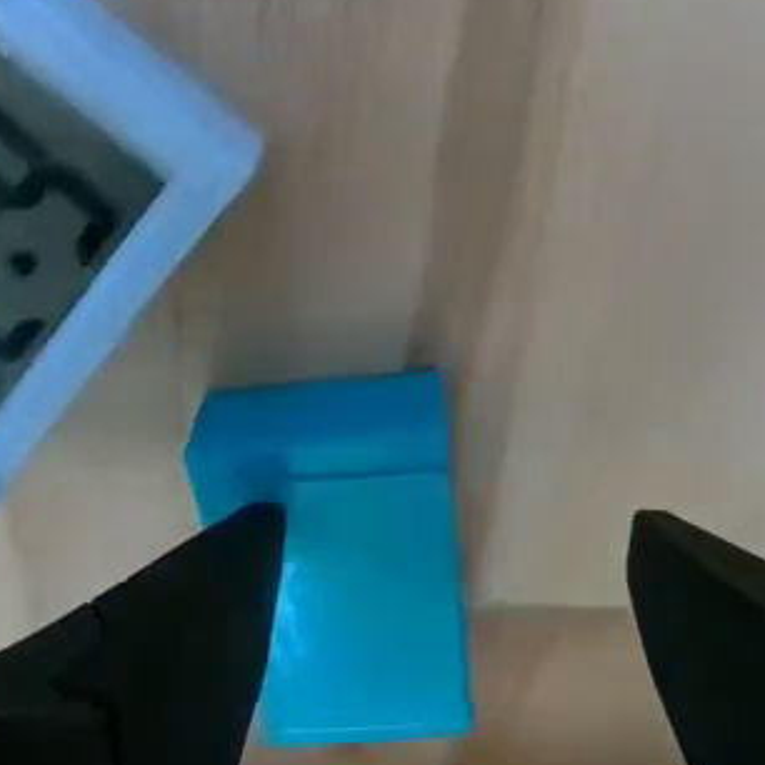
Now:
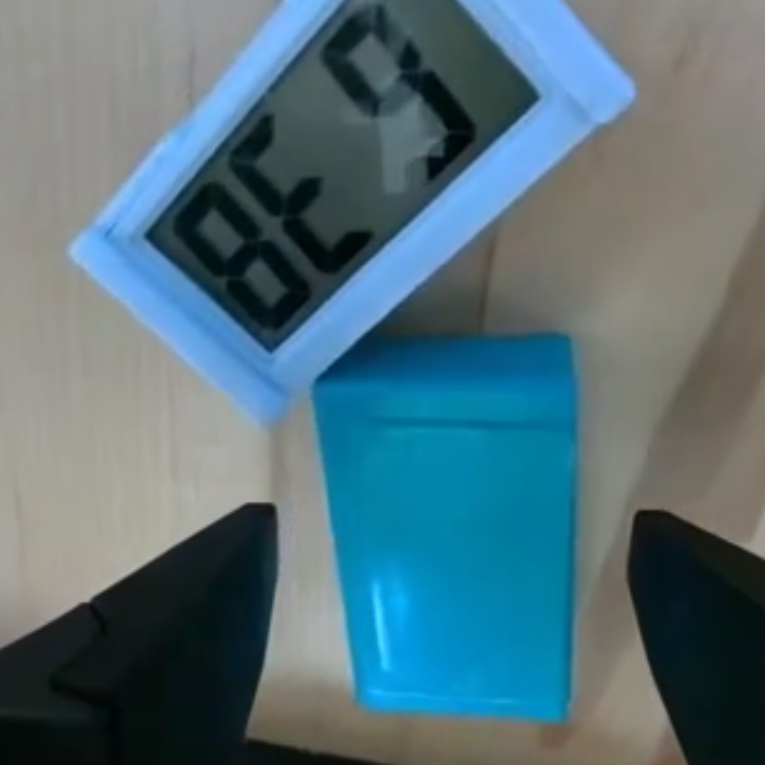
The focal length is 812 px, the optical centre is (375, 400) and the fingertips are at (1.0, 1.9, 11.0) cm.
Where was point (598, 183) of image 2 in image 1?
[269, 228]
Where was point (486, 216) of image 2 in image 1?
[145, 293]
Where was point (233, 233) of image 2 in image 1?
out of view
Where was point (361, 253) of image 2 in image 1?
[36, 340]
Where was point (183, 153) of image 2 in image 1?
out of view
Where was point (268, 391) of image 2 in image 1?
out of view
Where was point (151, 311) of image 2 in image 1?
out of view
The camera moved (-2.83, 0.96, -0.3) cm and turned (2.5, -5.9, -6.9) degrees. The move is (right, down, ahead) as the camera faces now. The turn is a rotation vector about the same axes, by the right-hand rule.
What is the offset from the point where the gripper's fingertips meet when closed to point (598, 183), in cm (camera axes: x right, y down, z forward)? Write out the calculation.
Same point in image 1: (269, 228)
Lens distortion: small
Without the rotation = (269, 228) rotated by (-2.5, 5.9, 6.9) degrees = (372, 259)
Parallax in x = 372 - 598 = -226 px
Pixels from centre = 372 - 375 = -3 px
Depth = (focal length · move right - pixels from centre · move ahead) / parallax = (812 · (-2.83) - (-3) · (-0.3)) / (-226) = (-2297.96 - 0.9) / (-226) = -2298.86 / (-226) = 10.2 cm
Right of the camera = (x - centre x) · depth / focal length = (598 - 375) · 10.2 / 812 = 2.8 cm
Down from the camera = (y - centre y) · depth / focal length = (183 - 400) · 10.2 / 812 = -2.7 cm
Offset = (right, down, depth) - fingertips = (2.8, -2.7, 10.2) - (1.0, 1.9, 11.0) = (1.8, -4.6, -0.8) cm
Would closing now pinch that exact spot? no
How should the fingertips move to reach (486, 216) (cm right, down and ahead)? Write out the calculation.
Same point in image 1: (145, 293)
Lens distortion: small
Without the rotation = (145, 293) rotated by (-2.5, 5.9, 6.9) degrees = (246, 310)
Parallax in x = 246 - 486 = -240 px
Pixels from centre = 246 - 375 = -129 px
Depth = (focal length · move right - pixels from centre · move ahead) / parallax = (812 · (-2.83) - (-129) · (-0.3)) / (-240) = (-2297.96 - 38.7) / (-240) = -2336.66 / (-240) = 9.7 cm
Right of the camera = (x - centre x) · depth / focal length = (486 - 375) · 9.7 / 812 = 1.3 cm
Down from the camera = (y - centre y) · depth / focal length = (216 - 400) · 9.7 / 812 = -2.2 cm
Offset = (right, down, depth) - fingertips = (1.3, -2.2, 9.7) - (1.0, 1.9, 11.0) = (0.3, -4.1, -1.3) cm
Would closing now pinch that exact spot? no
